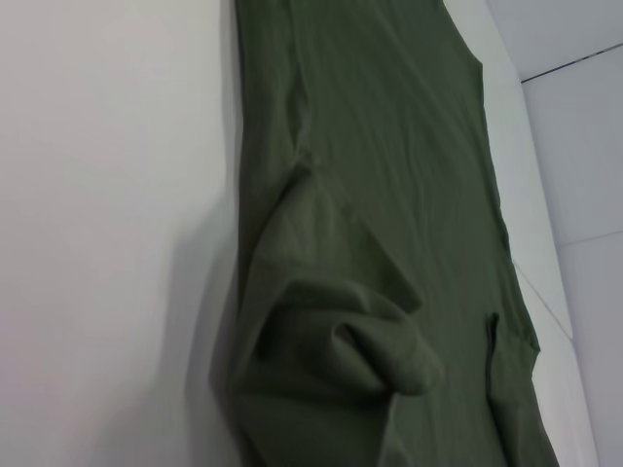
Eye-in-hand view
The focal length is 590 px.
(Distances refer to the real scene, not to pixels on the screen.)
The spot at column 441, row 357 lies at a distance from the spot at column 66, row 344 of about 30.0 cm.
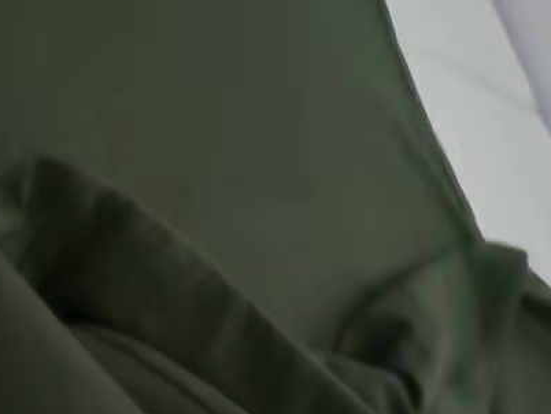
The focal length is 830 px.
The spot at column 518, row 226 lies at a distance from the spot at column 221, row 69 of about 39.2 cm.
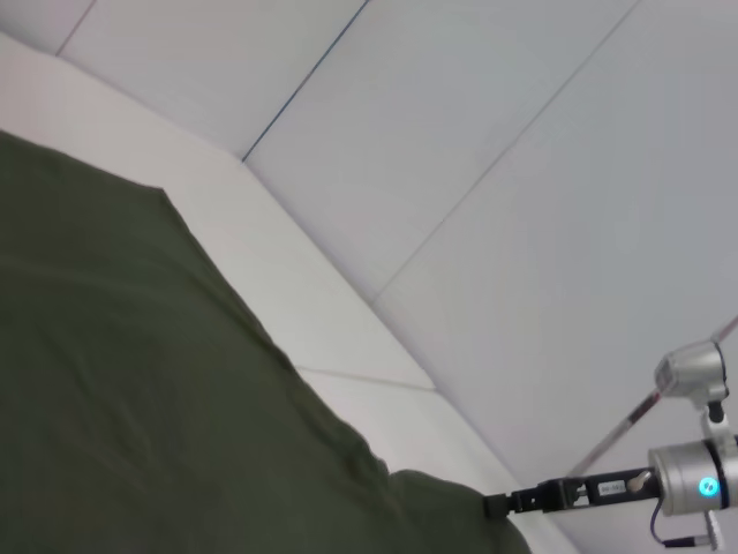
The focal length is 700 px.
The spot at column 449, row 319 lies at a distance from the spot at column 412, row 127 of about 31.7 cm.
